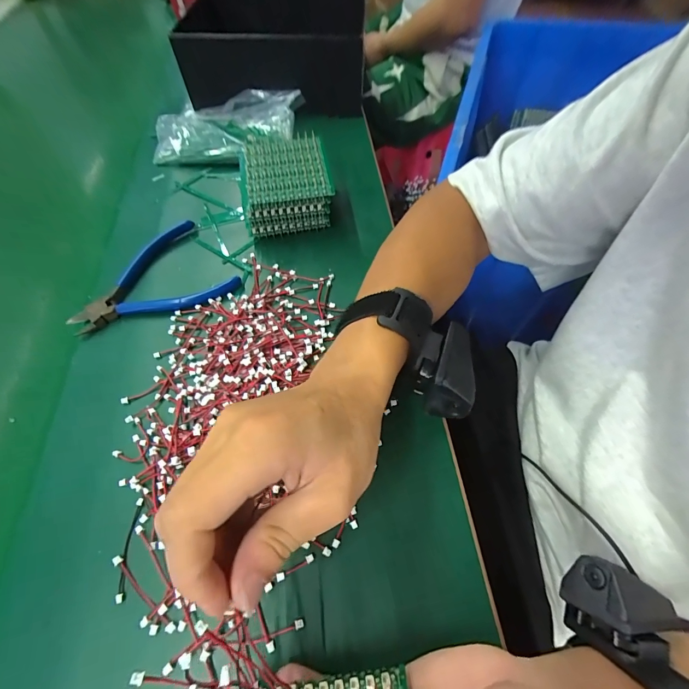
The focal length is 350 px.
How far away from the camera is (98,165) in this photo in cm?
107.5

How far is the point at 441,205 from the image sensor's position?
29.5cm

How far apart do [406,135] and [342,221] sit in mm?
732

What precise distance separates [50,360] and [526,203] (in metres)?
1.67

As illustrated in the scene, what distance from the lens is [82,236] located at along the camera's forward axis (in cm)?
120.1

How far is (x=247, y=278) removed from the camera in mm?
343

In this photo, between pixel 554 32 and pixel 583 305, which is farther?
pixel 554 32

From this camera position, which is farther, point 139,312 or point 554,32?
point 554,32

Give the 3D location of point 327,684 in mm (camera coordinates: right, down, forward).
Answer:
(-8, 163, 168)

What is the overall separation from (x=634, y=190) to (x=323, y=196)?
231mm

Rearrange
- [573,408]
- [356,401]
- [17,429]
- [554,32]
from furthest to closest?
1. [554,32]
2. [573,408]
3. [17,429]
4. [356,401]

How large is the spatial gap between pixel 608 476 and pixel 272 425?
0.32 meters

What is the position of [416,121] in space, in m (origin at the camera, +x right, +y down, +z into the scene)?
(0.191, -0.592, 0.928)

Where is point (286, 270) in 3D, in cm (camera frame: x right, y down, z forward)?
(-5.6, -7.1, 33.7)

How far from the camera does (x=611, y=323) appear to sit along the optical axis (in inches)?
10.81

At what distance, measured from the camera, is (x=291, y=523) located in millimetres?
149

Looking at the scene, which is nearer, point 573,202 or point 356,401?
point 356,401

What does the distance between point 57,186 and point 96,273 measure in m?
0.34

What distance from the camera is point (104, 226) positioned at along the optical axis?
4.008 ft

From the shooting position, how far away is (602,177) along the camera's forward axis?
8.76 inches

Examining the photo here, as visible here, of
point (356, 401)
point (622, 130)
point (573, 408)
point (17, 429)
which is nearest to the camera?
point (356, 401)

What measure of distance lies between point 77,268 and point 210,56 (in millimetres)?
1129

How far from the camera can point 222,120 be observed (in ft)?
1.60
